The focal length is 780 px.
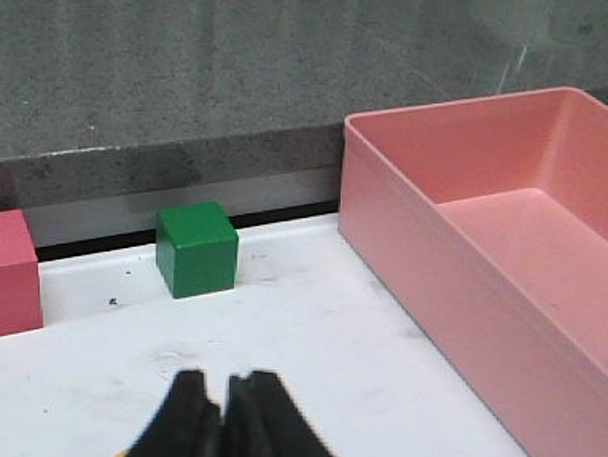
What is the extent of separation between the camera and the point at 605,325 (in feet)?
1.980

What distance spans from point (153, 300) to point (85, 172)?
4.10 inches

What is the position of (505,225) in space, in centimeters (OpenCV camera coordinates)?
(17.5, -0.2, 70.2)

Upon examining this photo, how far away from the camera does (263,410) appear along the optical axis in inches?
3.96

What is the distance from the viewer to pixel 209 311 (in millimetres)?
558

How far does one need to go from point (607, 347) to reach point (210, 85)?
0.365 metres

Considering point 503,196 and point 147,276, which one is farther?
point 503,196

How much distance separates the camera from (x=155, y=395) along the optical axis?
0.487 metres

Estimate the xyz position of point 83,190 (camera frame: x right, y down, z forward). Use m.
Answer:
(-0.160, -0.028, 0.558)

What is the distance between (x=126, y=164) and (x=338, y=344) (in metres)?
0.199

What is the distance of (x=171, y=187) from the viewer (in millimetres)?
591

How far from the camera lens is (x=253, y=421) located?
0.098 meters

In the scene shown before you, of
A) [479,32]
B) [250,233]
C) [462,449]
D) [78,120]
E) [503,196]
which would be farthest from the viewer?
[479,32]

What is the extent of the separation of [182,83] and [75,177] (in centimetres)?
14.2

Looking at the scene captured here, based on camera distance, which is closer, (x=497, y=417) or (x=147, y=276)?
(x=497, y=417)

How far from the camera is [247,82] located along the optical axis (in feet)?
2.180

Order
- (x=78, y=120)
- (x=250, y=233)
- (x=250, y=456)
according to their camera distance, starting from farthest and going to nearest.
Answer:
1. (x=250, y=233)
2. (x=78, y=120)
3. (x=250, y=456)

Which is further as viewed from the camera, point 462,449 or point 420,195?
point 420,195

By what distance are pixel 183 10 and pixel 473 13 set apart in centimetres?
31.9

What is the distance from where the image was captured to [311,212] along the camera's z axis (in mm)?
678

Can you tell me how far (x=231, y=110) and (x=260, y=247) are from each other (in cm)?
11.2

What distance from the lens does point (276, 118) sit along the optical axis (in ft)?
2.023

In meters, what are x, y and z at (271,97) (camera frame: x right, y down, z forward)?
(-0.027, -0.108, 0.647)
